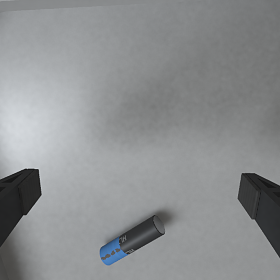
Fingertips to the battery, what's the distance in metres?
Approximately 0.067 m.
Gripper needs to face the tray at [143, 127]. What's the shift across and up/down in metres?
Right: 0.002 m, then up: 0.019 m.
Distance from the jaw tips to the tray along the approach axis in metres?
Approximately 0.037 m.
